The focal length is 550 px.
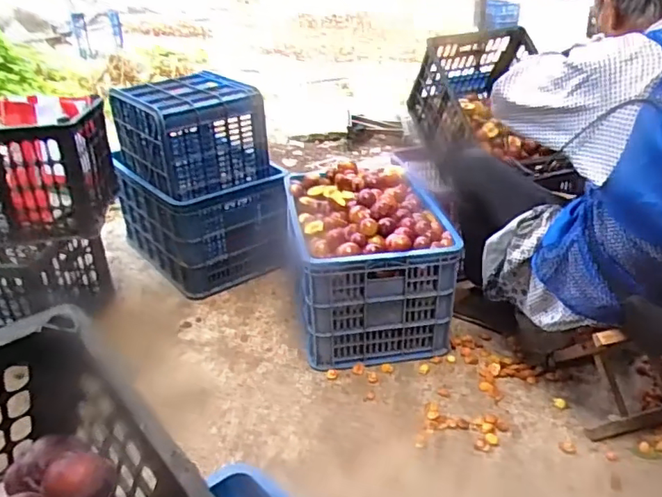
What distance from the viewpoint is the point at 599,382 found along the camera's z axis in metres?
1.19

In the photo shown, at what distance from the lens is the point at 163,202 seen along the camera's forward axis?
1.69 m

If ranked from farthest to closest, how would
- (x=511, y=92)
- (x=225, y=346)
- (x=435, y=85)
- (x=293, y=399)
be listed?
(x=435, y=85), (x=225, y=346), (x=293, y=399), (x=511, y=92)

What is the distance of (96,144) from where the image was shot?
5.326ft

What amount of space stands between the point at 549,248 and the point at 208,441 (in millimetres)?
798

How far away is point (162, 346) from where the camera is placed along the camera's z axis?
139.9cm

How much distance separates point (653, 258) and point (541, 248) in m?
0.21

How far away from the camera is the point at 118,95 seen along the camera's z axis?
165.5cm

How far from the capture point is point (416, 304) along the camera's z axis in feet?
4.29

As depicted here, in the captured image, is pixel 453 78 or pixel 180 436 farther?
pixel 453 78

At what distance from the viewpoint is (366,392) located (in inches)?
50.03

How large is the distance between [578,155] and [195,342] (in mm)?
1009

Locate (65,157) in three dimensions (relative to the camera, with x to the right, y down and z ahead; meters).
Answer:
(-0.713, -0.244, 1.502)

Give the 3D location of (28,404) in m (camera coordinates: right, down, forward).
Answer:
(-0.291, 0.150, 0.540)

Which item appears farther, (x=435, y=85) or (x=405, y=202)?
(x=435, y=85)

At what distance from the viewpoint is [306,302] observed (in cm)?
130.9

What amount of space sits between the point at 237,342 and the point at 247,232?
45.1cm

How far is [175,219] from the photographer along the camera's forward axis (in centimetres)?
173.6

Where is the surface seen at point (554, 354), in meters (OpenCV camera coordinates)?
(0.570, 0.270, 1.381)

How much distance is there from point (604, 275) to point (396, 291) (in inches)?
17.78

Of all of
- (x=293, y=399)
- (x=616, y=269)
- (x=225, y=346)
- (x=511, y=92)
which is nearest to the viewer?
(x=616, y=269)

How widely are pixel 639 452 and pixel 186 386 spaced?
97.0 centimetres

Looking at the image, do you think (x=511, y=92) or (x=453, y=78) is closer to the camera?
(x=511, y=92)
